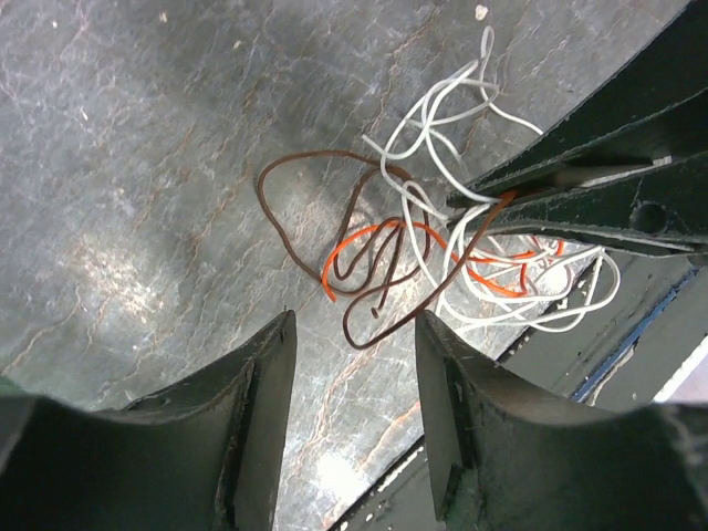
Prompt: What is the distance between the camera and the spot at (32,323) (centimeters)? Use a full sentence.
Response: The distance between the lens and the spot at (32,323) is 15 centimeters.

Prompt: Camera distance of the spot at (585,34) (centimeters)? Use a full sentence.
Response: The spot at (585,34) is at a depth of 22 centimeters.

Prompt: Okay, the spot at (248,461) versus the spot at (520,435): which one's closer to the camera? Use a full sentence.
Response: Of the spot at (248,461) and the spot at (520,435), the shallower in depth is the spot at (520,435).

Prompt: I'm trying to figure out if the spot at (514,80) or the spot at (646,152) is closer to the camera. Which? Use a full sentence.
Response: Between the spot at (514,80) and the spot at (646,152), the one more in the foreground is the spot at (646,152).

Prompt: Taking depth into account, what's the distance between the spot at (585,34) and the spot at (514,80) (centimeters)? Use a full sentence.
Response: Taking depth into account, the spot at (585,34) and the spot at (514,80) are 5 centimeters apart.

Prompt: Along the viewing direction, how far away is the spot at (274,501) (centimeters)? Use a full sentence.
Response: The spot at (274,501) lies at roughly 11 centimeters from the camera.

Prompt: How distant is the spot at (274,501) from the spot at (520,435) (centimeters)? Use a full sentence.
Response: The direct distance between the spot at (520,435) and the spot at (274,501) works out to 8 centimeters.

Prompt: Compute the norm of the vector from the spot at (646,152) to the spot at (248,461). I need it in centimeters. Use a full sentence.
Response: The estimated distance from the spot at (248,461) to the spot at (646,152) is 12 centimeters.

